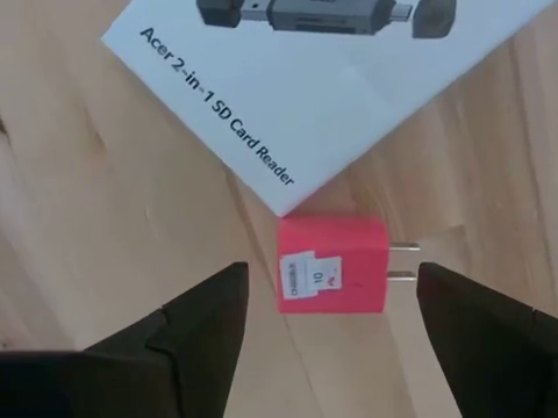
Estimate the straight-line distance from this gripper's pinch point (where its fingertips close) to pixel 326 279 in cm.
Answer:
2.0

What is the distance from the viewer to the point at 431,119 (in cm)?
15.0

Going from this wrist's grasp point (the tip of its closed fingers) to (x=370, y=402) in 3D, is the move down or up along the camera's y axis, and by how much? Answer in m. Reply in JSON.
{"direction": "down", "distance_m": 0.075}

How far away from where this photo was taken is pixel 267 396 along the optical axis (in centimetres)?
17.8

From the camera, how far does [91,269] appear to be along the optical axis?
16.2 centimetres

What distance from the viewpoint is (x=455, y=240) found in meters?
0.162

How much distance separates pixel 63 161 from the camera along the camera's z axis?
152 mm

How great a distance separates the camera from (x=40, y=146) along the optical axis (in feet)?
0.494

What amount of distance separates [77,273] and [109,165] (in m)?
0.049

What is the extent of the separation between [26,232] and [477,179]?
188 mm

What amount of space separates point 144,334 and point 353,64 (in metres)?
0.096

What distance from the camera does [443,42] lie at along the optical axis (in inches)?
4.45

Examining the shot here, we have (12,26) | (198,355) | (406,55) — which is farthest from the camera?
(12,26)

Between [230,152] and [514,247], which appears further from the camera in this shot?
[514,247]

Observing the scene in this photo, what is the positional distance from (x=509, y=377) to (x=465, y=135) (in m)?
0.112

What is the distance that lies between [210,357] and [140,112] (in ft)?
0.349

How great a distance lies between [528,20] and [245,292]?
0.117 metres

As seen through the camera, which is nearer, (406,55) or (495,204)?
(406,55)

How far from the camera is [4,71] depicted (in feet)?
0.473

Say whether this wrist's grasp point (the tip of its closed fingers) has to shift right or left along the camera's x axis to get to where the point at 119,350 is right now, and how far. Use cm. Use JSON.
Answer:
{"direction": "left", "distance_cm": 4.1}

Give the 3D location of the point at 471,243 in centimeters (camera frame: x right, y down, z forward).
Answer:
(8.5, 1.5, 16.3)

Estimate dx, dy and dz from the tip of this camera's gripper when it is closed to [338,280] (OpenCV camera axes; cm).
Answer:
(0.4, 0.5, 2.0)

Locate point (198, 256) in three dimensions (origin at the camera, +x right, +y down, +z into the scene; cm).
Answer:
(-3.4, 2.0, 16.2)

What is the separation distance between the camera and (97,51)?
14.3cm

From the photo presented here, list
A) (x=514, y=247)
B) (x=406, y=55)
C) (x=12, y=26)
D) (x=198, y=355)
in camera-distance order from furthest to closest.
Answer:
(x=514, y=247), (x=12, y=26), (x=406, y=55), (x=198, y=355)

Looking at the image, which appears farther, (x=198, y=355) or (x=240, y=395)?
(x=240, y=395)

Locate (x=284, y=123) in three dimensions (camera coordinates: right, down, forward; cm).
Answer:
(0.2, -2.8, 12.6)
